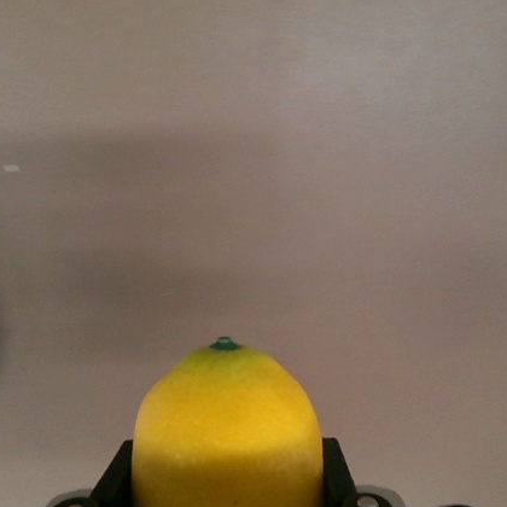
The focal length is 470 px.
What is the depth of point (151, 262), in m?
0.361
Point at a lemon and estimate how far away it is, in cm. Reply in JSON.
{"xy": [227, 447], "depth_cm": 12.4}
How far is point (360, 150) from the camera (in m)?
0.331
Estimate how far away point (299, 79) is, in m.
0.313
